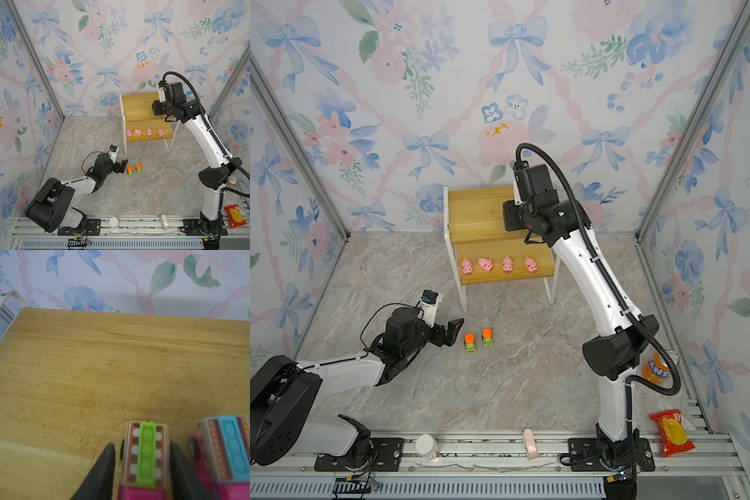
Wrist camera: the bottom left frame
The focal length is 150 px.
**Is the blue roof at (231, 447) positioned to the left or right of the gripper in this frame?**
right

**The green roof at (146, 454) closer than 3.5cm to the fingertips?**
yes

